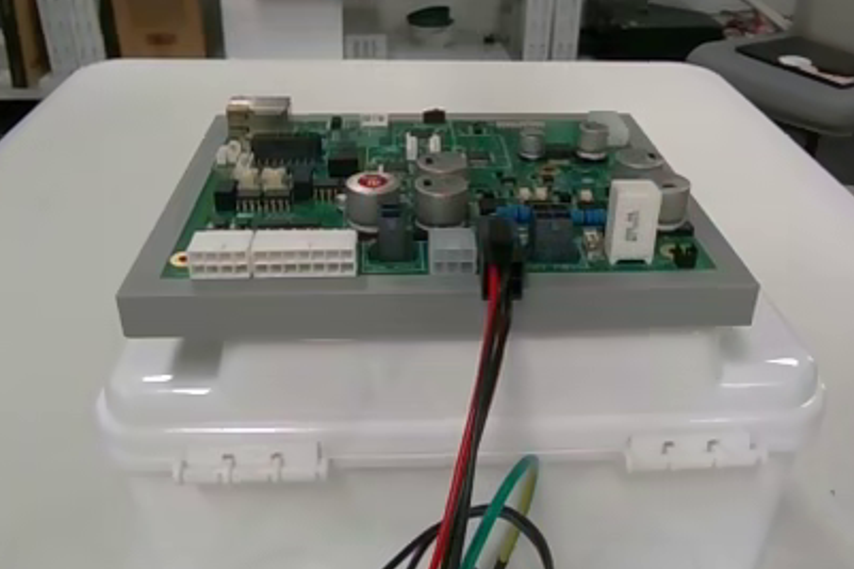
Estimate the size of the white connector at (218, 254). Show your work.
Actual span ≈ 1.8 cm
Edge pixels: (188, 254), (248, 254)
Span in pixels = 248 − 188 = 60 px
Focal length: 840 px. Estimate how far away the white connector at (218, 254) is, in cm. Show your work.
Depth = focal length × actual span / span in pixels = 840 × 1.8 / 60 = 25.2 cm
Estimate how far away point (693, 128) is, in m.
0.841
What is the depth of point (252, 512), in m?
0.295
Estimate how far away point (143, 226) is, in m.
0.603
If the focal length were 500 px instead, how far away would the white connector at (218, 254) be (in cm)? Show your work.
Depth = focal length × actual span / span in pixels = 500 × 1.8 / 60 = 15.0 cm
